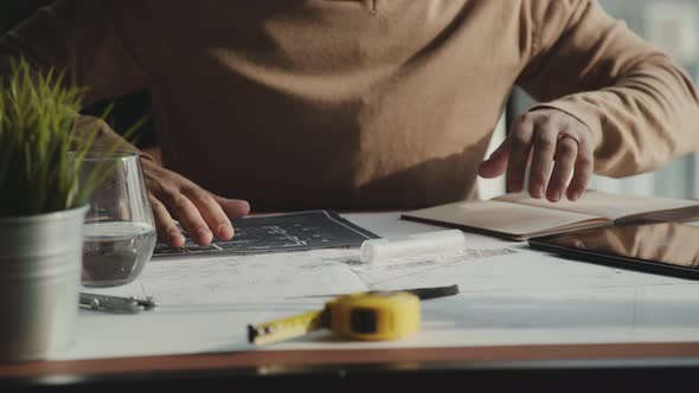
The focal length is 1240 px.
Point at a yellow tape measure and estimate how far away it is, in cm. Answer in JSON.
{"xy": [348, 319], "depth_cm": 90.9}
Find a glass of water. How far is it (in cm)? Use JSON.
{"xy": [116, 220], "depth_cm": 104.1}
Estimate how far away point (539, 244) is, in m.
1.188
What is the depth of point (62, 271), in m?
0.891
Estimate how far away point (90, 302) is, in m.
0.993
